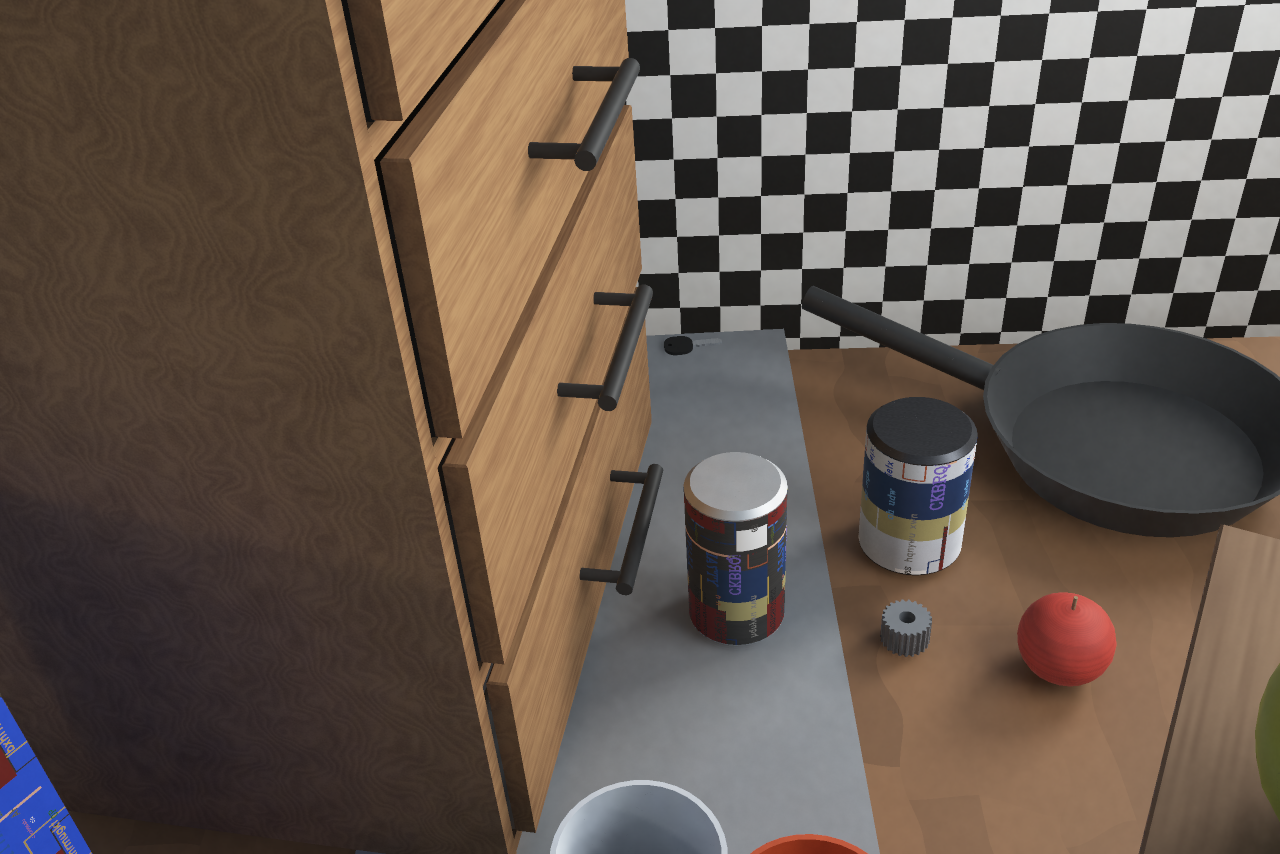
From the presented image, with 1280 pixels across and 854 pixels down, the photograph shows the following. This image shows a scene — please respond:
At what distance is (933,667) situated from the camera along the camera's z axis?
31.52 inches

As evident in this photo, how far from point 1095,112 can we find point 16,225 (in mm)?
992

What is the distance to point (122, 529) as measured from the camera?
57.4 centimetres

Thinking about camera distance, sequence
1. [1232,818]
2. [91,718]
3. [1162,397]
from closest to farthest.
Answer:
[1232,818], [91,718], [1162,397]

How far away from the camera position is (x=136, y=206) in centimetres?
45.7

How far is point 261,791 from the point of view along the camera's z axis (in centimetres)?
69.5

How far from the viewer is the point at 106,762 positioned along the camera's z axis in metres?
0.71

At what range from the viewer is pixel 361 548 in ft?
1.81

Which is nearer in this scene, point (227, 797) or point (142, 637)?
point (142, 637)

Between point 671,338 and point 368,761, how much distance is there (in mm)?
559

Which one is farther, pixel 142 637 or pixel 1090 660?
pixel 1090 660

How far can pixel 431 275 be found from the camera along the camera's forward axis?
47.4cm

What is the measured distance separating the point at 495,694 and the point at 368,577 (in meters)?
0.11

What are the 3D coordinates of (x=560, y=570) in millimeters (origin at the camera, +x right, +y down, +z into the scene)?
(-47, 85, 719)

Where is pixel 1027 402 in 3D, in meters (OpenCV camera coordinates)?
(0.322, -0.020, 1.010)

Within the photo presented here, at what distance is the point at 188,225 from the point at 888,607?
530mm

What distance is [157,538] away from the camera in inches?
22.59
